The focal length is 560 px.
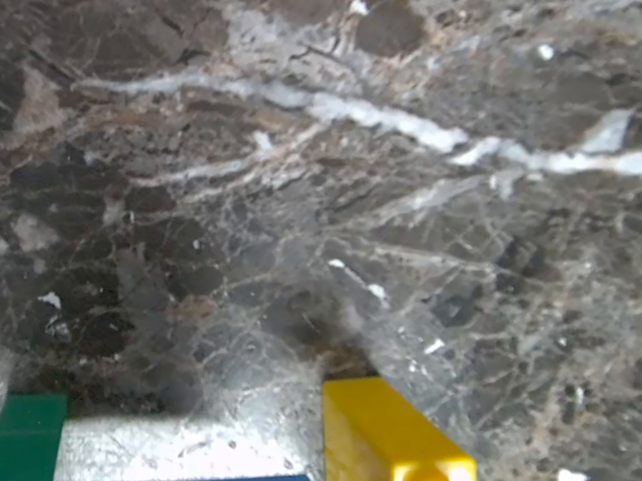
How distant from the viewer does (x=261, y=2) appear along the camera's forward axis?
0.13 m

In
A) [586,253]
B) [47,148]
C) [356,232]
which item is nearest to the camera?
[47,148]

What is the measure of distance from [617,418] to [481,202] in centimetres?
6.5

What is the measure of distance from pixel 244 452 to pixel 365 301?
0.05 meters

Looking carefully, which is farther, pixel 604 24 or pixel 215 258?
pixel 604 24

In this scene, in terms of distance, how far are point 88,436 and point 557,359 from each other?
0.396 feet

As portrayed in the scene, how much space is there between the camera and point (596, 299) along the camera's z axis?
0.560 ft

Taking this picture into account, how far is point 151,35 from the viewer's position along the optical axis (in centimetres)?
12.5

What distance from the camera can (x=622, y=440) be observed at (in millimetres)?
179

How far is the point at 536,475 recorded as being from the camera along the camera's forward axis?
173 millimetres

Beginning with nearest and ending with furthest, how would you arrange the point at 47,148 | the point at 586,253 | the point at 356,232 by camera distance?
the point at 47,148 → the point at 356,232 → the point at 586,253

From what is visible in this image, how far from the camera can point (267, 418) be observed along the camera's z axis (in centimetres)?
14.7

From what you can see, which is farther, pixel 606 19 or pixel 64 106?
pixel 606 19

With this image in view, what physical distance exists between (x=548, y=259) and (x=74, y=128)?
0.398 feet

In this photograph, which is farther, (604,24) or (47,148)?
(604,24)

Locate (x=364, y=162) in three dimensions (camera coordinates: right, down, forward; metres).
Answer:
(0.008, -0.018, 0.146)

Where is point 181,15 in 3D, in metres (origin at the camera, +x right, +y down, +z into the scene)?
(-0.032, -0.050, 0.126)

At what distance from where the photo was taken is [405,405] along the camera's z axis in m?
0.14

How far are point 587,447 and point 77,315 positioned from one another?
0.14m

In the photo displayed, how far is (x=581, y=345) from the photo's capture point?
17.1 centimetres

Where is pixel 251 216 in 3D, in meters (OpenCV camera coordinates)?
(-0.018, -0.006, 0.139)

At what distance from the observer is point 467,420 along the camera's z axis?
0.16 m

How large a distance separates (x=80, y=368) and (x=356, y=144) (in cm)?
8.6
